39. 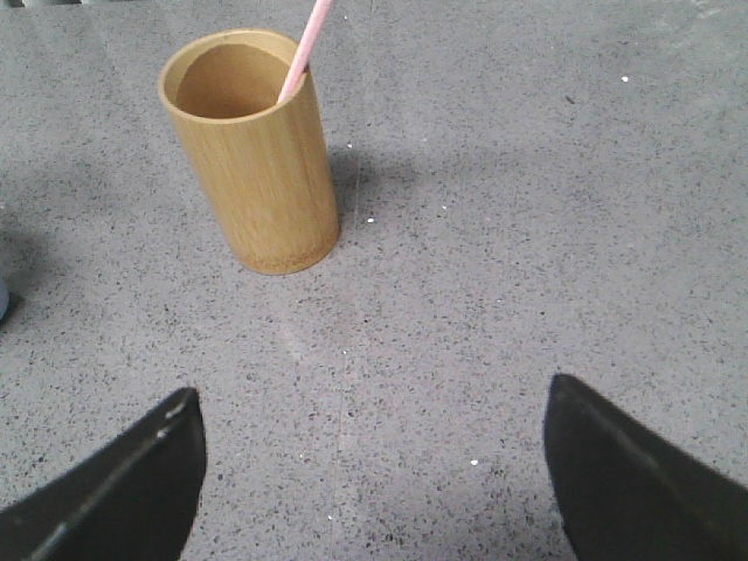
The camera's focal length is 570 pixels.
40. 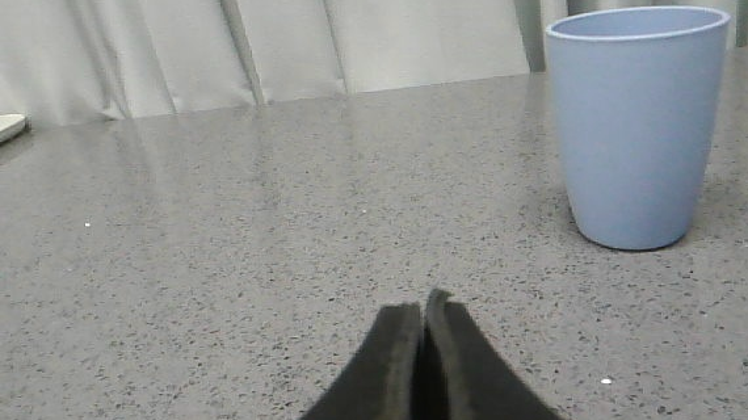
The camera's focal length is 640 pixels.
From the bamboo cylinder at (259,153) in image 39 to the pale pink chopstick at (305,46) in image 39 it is 0.057 m.
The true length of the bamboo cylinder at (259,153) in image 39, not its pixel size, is 0.146 m.
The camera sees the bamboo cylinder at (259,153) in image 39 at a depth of 0.296 m.
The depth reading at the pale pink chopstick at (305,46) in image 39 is 0.284 m.
